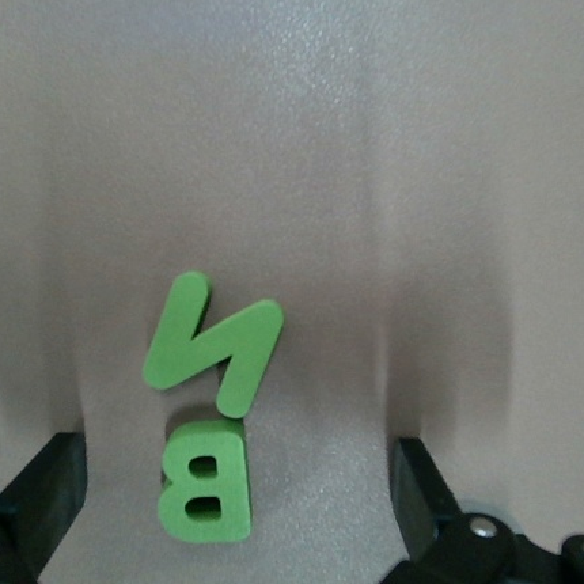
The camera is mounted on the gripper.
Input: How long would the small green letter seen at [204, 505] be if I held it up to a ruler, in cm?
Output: My estimate is 3.3 cm.
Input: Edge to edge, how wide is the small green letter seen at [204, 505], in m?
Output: I'd put it at 0.023 m.
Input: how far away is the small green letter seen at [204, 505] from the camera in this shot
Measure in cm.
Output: I'd say 14.4 cm.
